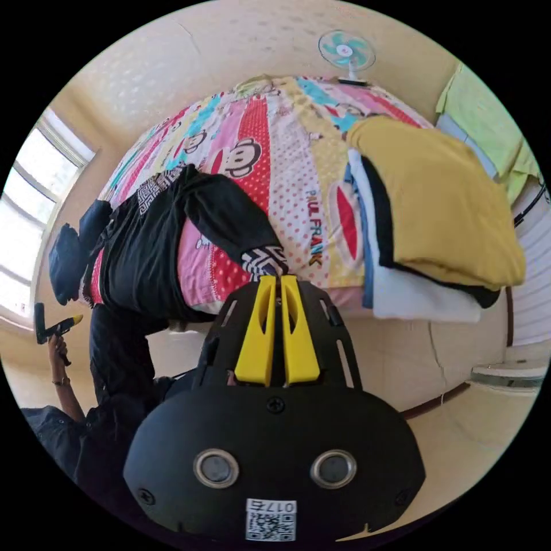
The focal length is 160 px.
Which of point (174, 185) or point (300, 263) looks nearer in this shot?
point (300, 263)

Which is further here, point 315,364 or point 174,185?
point 174,185

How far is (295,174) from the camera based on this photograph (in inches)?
11.72

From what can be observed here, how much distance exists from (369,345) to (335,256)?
71.1cm

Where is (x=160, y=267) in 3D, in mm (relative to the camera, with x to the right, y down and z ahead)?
(-242, -30, 287)

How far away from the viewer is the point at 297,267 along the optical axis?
24.4 centimetres

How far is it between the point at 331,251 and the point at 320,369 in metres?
0.213

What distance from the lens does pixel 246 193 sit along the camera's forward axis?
29.2 centimetres

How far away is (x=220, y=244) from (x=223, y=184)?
160mm

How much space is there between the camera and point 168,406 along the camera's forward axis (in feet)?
0.130

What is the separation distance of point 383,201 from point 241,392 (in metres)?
0.227

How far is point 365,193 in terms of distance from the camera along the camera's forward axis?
8.47 inches

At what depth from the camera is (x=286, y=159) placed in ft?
1.036

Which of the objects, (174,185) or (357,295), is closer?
(357,295)

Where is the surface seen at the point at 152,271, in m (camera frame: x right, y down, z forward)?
(-0.268, -0.021, 0.288)

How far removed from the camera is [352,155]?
0.241 metres

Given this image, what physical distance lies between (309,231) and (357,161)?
0.556 feet

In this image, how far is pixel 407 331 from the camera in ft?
2.206

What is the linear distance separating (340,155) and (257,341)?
0.415 m

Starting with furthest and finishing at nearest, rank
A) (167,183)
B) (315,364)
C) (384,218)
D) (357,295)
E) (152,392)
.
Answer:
1. (167,183)
2. (152,392)
3. (357,295)
4. (384,218)
5. (315,364)

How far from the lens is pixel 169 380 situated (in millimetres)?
330

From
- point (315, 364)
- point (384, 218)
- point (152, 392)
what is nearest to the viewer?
point (315, 364)

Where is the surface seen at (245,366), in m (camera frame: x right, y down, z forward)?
(-0.013, 0.035, 0.061)
